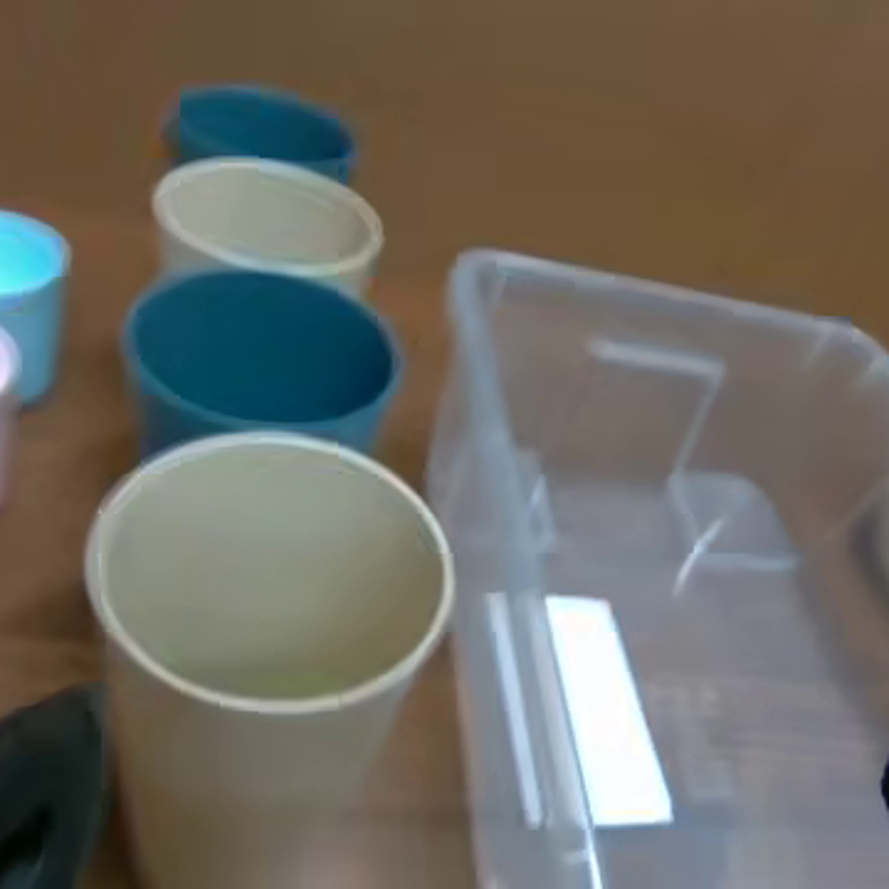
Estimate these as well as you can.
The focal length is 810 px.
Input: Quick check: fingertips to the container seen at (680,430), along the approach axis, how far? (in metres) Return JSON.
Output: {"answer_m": 0.394}
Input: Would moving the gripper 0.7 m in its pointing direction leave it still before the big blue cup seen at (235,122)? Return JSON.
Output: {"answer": false}
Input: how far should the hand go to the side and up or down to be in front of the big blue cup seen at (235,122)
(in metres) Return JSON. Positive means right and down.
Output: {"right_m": -0.143, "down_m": -0.040}
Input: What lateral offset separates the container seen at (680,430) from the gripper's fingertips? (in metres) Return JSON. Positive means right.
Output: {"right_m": 0.115}
